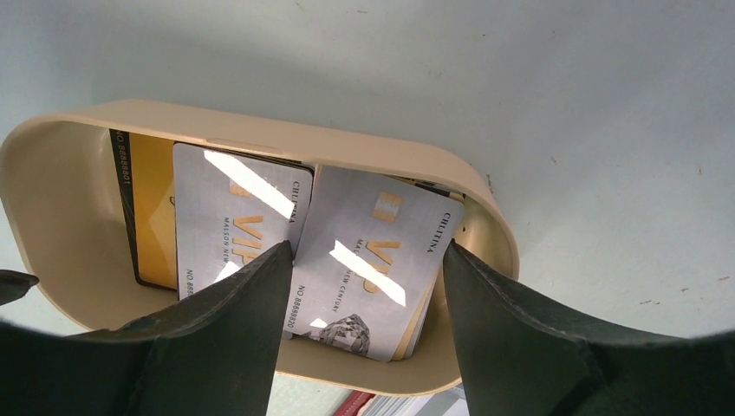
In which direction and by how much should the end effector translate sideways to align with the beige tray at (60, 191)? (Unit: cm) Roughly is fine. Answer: 13 cm left or so.
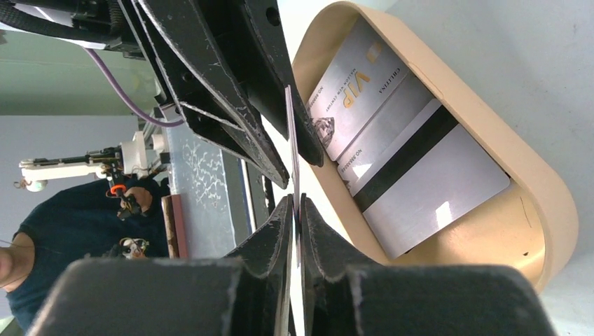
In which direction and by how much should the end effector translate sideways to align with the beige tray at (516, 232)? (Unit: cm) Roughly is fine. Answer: 11 cm right or so.
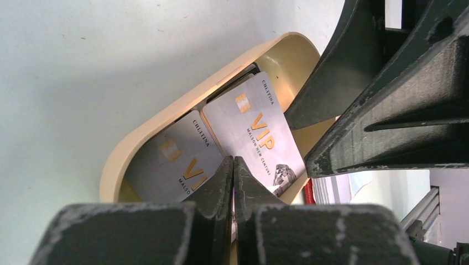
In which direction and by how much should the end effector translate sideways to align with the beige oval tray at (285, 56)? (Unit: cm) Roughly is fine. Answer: 4 cm right or so.
